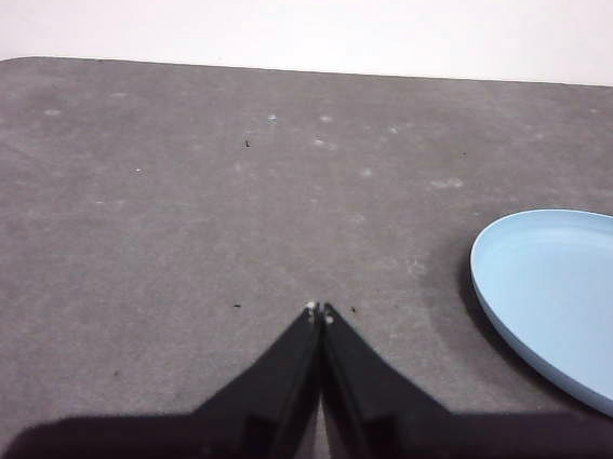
* **plate (x, y):** (576,301)
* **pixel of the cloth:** No cloth in view
* **point (211,316) z-depth:** 29.5 centimetres
